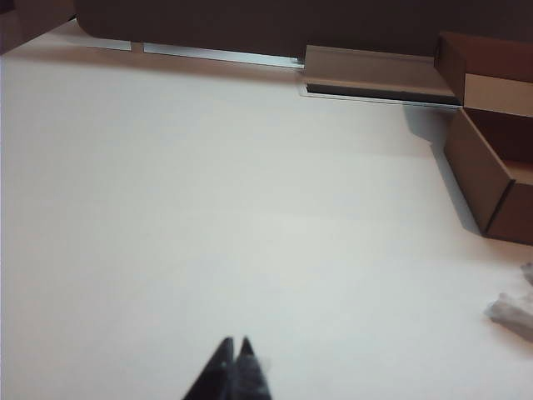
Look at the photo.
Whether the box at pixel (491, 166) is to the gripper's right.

Yes.

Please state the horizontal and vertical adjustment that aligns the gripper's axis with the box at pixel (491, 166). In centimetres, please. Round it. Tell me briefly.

The gripper should go 21 cm right and 7 cm down.

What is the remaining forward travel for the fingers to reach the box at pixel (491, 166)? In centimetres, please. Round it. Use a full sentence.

The along-axis distance from the fingertips to the box at pixel (491, 166) works out to 27 cm.

